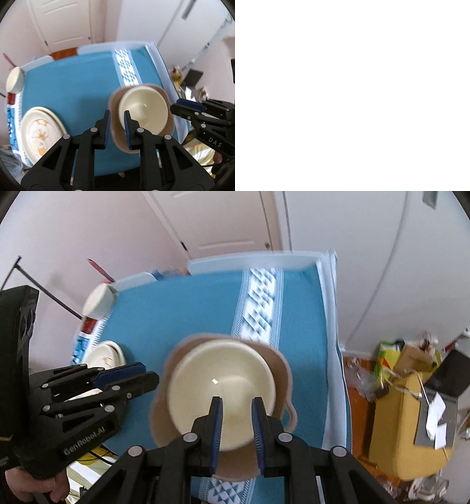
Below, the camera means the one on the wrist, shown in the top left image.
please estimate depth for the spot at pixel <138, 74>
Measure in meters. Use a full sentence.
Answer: Seen from the camera, the spot at pixel <138, 74> lies at a depth of 0.315 m.
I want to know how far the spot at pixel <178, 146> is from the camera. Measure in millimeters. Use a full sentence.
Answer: Relative to the camera, the spot at pixel <178, 146> sits at a depth of 53 mm.
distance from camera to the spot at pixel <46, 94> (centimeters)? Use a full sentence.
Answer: The spot at pixel <46, 94> lies at roughly 24.9 cm from the camera.
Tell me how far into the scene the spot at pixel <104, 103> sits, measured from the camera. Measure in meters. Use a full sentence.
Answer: The spot at pixel <104, 103> appears at a camera distance of 0.269 m.
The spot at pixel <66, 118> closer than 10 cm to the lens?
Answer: no
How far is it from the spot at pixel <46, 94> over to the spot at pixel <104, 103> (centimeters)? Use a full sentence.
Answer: Measured in 3D, the distance from the spot at pixel <46, 94> to the spot at pixel <104, 103> is 21.5 cm.
